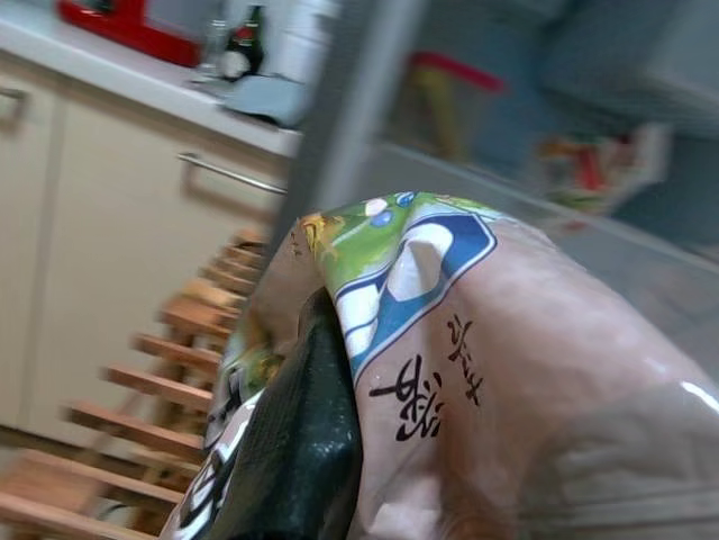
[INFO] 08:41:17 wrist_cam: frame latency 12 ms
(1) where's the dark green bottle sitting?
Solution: It's on the white countertop above the cabinets.
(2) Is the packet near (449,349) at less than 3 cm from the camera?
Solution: no
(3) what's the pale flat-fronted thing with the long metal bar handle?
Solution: a kitchen cabinet
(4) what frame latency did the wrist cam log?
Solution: The logged frame latency is 12 ms.
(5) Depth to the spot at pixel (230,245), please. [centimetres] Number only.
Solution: 70.4
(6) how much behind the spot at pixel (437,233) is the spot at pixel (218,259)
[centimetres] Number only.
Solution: 51.8
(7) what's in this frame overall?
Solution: A tilted, partly blurry kitchen view with a shiny printed food packet up close, an open fridge behind it, and cabinets and a wooden slatted item on the left.
